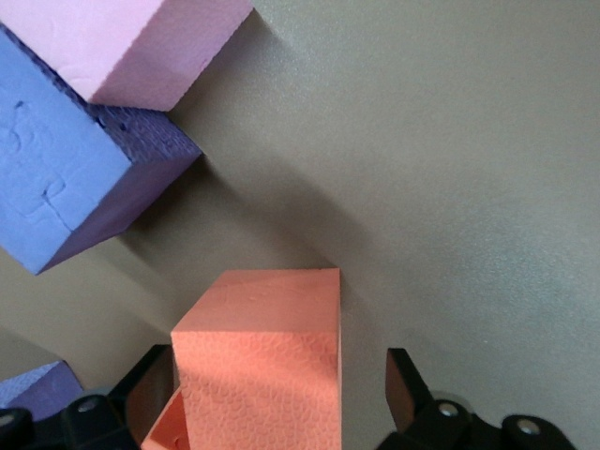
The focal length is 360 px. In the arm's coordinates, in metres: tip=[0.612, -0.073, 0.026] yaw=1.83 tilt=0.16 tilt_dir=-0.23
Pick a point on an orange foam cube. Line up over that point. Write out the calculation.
Orange foam cube: pixel (263, 366)
Going straight down, the gripper lands at: (280, 366)
Error right in the picture ≈ -0.001 m
Error up in the picture ≈ 0.022 m
Picture right, in the arm's axes = (cos(yaw), sin(yaw)) = (cos(1.83), sin(1.83)) = (-0.256, 0.967)
Picture up, in the arm's axes = (-sin(yaw), cos(yaw)) = (-0.967, -0.256)
Move = error right × picture right + error up × picture up = -0.001 × (-0.256, 0.967) + 0.022 × (-0.967, -0.256) = (-0.021, -0.007) m
Goal = tip + move = (0.612, -0.073) + (-0.021, -0.007) = (0.591, -0.080) m
Length of the move = √((-0.021)² + (-0.007)²) = 0.022 m
Lined up before the move (within 0.02 m)? 0.022 ≥ 0.02, so no
